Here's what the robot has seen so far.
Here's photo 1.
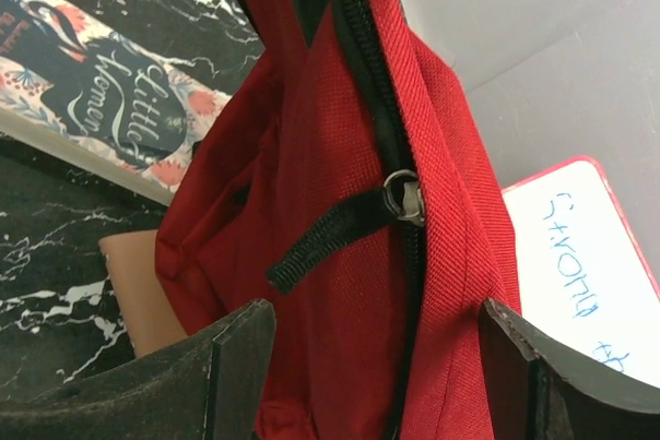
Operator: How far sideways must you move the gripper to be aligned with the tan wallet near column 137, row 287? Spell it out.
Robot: left by eight inches
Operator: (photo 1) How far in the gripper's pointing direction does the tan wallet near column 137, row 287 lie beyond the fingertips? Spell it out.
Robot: six inches
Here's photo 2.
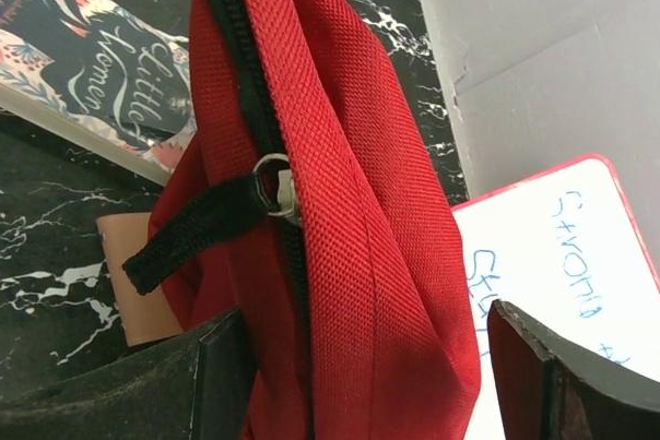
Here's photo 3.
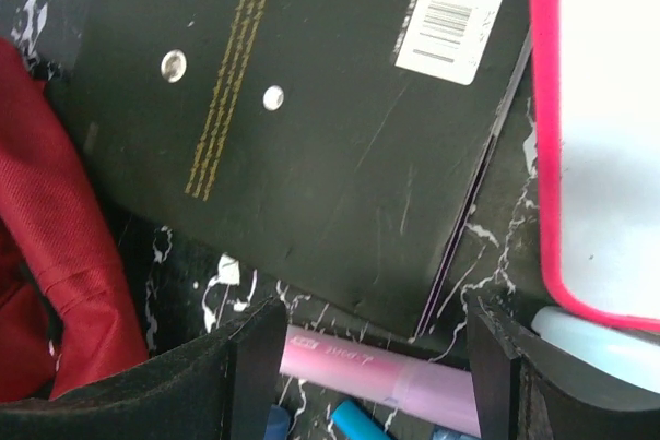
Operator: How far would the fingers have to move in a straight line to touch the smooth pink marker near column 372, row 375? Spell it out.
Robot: two inches
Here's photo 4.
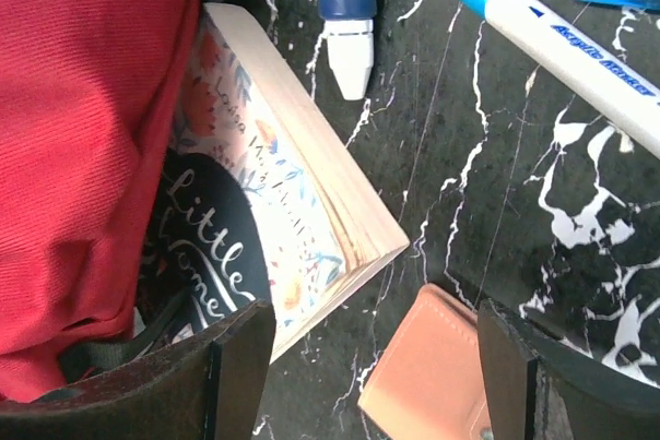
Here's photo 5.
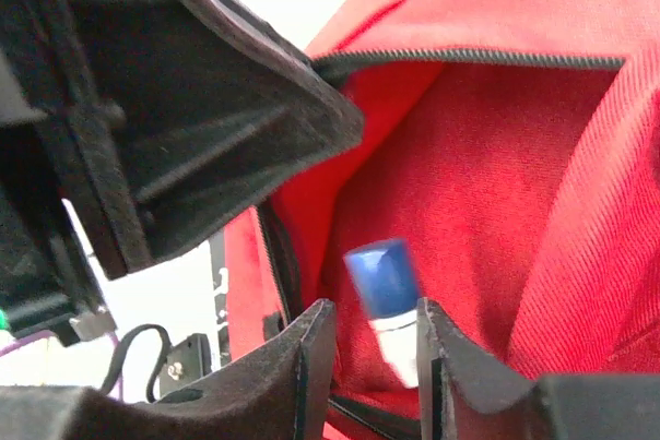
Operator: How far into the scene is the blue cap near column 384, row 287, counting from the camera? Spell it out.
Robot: six inches
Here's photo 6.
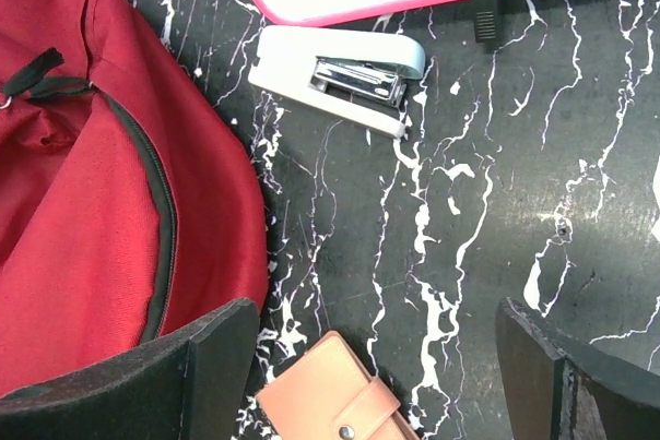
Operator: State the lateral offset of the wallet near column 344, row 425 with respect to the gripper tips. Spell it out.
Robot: left by one inch
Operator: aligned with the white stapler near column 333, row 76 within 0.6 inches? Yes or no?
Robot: no
